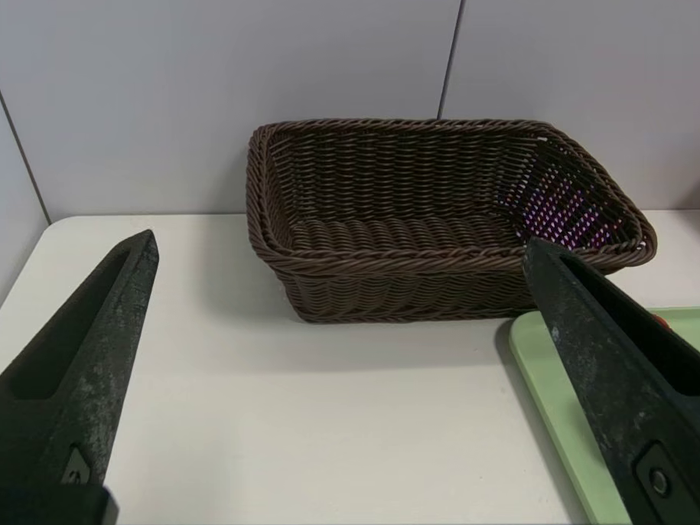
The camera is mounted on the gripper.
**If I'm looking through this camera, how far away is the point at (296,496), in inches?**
12.0 in.

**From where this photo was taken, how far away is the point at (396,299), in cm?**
About 38.9 cm from the camera.

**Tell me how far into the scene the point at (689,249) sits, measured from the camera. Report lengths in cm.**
Somewhere near 53.9 cm.

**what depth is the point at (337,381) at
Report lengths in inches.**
It's about 14.7 in away.

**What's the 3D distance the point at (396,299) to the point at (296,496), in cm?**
It comes to 16.0 cm.

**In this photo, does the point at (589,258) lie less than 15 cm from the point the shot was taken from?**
No

